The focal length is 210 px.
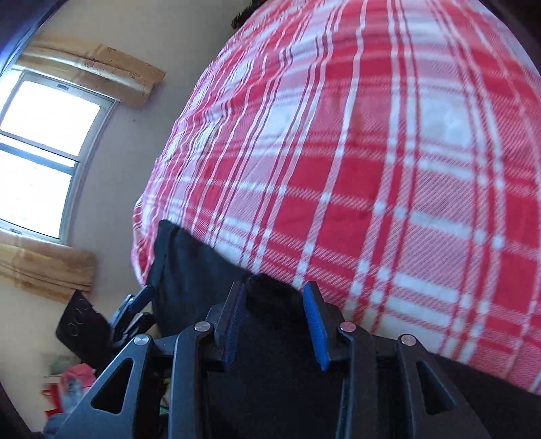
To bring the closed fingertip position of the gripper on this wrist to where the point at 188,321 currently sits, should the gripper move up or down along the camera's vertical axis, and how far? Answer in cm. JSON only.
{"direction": "down", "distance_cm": 5.6}

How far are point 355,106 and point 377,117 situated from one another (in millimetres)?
23

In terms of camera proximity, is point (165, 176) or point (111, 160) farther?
point (111, 160)

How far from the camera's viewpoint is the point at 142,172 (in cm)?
108.8

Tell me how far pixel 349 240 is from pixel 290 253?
0.044 m

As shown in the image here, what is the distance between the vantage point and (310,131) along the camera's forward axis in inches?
6.34

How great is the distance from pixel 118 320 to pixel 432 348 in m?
0.337

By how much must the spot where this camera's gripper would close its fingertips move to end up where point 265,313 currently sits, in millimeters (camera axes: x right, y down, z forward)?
(-6, 22, 12)

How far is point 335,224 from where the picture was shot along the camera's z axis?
130 mm

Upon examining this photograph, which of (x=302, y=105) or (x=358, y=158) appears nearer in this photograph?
(x=358, y=158)

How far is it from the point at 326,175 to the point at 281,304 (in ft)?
0.317

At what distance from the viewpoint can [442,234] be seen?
85mm

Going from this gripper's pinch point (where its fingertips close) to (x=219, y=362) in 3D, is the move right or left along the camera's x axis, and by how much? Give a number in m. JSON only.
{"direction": "left", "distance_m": 0.020}

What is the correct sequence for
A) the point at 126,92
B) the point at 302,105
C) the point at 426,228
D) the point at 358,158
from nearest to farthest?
the point at 426,228
the point at 358,158
the point at 302,105
the point at 126,92

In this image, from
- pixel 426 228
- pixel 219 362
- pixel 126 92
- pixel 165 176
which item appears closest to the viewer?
pixel 219 362

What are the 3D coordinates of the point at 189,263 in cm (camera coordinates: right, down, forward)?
(-9.2, 3.5, 21.9)

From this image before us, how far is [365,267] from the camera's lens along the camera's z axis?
0.112 meters

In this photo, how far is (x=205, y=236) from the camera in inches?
8.82

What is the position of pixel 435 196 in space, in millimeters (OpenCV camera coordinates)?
(93, -21, 91)

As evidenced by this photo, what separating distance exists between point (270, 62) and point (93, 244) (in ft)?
4.316

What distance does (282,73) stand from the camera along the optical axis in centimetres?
21.0

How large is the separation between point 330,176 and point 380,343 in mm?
112

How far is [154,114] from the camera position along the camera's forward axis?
39.54 inches

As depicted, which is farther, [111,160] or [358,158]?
[111,160]

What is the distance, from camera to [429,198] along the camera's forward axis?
0.093 meters

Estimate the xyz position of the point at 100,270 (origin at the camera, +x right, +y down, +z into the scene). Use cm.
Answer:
(-107.7, 23.8, 95.9)

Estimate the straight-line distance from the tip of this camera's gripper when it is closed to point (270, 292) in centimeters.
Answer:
1.8
